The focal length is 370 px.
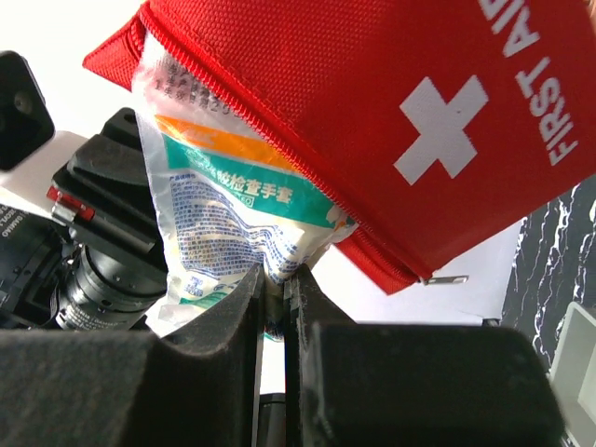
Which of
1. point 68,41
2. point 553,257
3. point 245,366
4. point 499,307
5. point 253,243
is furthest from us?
point 499,307

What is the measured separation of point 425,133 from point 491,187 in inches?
1.54

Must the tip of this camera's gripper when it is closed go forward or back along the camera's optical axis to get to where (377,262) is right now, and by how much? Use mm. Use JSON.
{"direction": "forward", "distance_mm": 28}

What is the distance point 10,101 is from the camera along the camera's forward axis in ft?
0.521

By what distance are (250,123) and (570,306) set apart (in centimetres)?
45.4

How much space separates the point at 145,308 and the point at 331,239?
0.507ft

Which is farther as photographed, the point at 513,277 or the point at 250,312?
the point at 513,277

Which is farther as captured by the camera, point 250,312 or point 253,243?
point 253,243

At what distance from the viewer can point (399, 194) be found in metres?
0.122

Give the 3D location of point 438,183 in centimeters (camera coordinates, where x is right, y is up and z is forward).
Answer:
(4.7, 1.5, 12.4)

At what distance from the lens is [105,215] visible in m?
0.161

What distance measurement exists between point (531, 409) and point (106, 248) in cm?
17.7

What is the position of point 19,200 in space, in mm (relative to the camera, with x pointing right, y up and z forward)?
(-121, 11, 157)

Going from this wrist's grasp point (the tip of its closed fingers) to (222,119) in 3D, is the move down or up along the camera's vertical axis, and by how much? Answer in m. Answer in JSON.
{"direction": "up", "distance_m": 0.048}

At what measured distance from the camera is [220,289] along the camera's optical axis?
14.3 cm

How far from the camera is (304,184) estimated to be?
113mm

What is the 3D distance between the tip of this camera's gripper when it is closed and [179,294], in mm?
43

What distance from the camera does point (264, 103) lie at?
97mm

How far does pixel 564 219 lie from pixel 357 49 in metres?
0.508

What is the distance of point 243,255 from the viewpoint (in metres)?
0.134

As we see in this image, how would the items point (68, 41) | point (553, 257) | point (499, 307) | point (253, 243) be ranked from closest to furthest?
1. point (253, 243)
2. point (553, 257)
3. point (68, 41)
4. point (499, 307)

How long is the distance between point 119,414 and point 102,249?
6.34 inches

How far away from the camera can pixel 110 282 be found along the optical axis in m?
0.200

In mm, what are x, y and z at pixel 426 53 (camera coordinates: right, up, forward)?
(35, 47, 99)

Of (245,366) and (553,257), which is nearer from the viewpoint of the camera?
(245,366)

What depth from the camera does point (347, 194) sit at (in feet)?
0.369

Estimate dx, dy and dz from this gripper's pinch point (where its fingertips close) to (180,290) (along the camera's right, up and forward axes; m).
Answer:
(-0.041, -0.009, 0.001)
